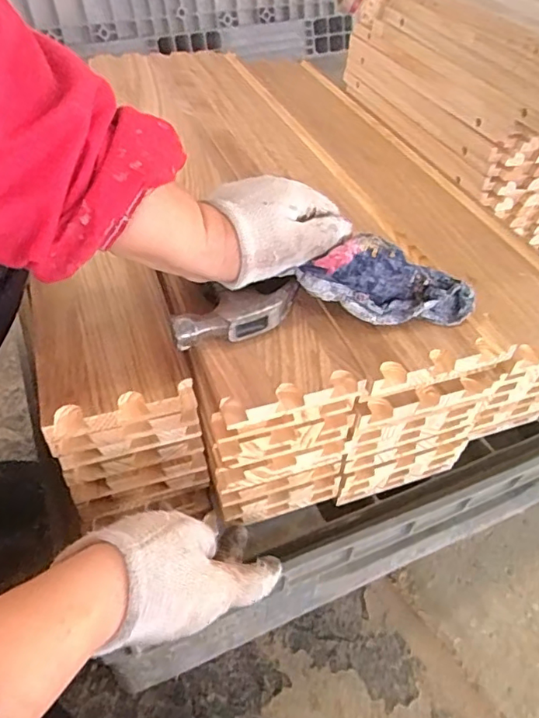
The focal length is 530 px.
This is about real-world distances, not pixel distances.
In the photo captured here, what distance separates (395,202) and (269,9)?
149.5 centimetres

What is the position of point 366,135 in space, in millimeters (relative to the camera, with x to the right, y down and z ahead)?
(124, -283, 670)

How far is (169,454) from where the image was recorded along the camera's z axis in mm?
384

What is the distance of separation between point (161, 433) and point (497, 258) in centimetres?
33.4

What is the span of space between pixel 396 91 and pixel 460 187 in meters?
0.178

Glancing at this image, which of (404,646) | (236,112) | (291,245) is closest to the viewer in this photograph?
(291,245)

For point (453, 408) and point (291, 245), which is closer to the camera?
point (291, 245)

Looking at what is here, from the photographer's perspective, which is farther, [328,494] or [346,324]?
[328,494]

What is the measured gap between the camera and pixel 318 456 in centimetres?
39.3

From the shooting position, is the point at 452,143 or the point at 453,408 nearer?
the point at 453,408

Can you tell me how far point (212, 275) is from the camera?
35.1 centimetres

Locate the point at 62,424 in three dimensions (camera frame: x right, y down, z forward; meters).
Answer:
(-0.128, 0.041, 0.334)

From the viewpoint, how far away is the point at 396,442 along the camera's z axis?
16.42 inches

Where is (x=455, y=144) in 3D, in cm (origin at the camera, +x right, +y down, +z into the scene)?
(20.4, -23.5, 57.7)

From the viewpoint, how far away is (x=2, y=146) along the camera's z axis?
24.8 centimetres

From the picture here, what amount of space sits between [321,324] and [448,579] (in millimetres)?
361

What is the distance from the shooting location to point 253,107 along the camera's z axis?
66.1 centimetres

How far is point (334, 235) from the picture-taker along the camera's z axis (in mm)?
365

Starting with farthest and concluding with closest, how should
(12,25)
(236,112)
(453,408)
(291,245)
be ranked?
(236,112) > (453,408) > (291,245) > (12,25)

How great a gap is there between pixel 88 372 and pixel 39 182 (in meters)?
0.134

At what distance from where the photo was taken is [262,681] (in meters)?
0.503

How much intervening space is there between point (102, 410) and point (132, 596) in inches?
4.53

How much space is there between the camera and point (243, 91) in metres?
0.699
